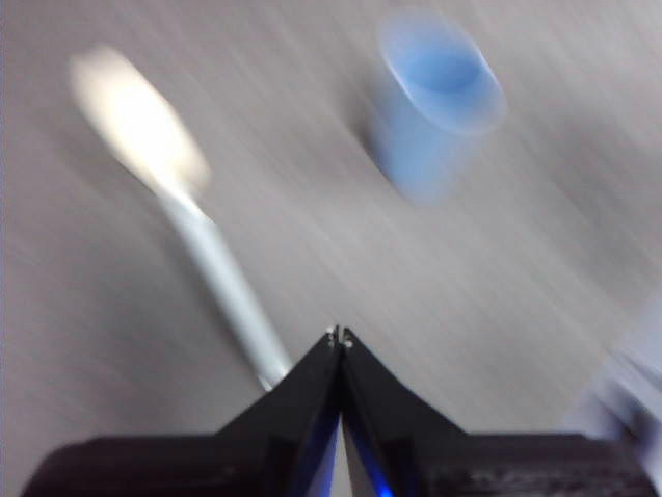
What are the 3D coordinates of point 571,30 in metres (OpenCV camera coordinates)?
(0.317, -0.288, 0.622)

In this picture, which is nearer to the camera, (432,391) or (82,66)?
(432,391)

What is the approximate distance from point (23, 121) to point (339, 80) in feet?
1.03

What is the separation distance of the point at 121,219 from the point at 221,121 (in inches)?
5.67

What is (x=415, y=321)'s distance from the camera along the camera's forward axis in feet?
1.26

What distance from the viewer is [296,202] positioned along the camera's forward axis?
1.414 feet

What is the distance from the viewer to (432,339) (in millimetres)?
378

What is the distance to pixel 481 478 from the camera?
5.2cm

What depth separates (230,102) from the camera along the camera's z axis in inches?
19.39

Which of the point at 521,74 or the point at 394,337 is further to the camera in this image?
the point at 521,74

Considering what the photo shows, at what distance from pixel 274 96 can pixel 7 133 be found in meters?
0.25

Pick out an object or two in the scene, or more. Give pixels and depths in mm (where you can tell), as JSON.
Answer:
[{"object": "cup", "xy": [434, 103]}, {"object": "brush", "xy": [212, 269], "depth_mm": 369}]

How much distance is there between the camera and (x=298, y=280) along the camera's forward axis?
0.39 metres

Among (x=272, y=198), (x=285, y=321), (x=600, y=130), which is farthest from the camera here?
(x=600, y=130)

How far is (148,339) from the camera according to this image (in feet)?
1.16

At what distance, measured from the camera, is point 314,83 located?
0.52 m

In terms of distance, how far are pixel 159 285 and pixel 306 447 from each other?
12.81 inches

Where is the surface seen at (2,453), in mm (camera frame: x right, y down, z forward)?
(-212, 133, 307)
